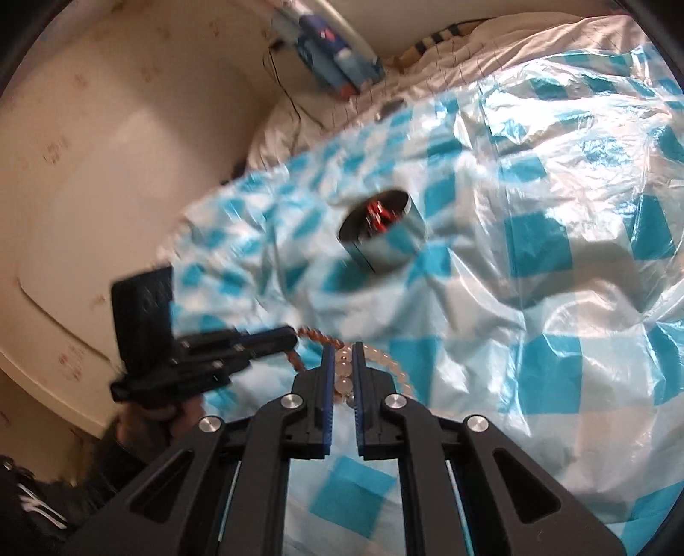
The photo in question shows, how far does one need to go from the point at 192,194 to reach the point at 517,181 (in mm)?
1005

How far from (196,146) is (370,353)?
3.581ft

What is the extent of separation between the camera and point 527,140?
23.2 cm

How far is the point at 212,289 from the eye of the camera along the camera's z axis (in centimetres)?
50.6

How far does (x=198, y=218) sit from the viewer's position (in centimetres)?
58.6

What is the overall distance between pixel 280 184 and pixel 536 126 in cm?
64.0

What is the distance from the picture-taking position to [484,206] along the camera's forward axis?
0.216 metres

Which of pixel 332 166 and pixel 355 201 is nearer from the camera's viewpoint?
pixel 355 201

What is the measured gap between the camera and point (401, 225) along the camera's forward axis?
259 millimetres

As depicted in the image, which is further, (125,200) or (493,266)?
(125,200)

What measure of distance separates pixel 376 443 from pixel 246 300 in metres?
0.468

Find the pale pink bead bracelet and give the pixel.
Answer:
(344, 374)

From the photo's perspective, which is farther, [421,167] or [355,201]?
[355,201]

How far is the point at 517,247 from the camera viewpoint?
179mm

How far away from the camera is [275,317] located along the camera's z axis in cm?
38.5

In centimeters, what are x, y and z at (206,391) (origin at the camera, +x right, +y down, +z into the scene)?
(-9.5, 7.3, 15.5)

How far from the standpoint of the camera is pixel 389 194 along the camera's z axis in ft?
1.013

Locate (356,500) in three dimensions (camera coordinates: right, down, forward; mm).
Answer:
(9, 150, 139)
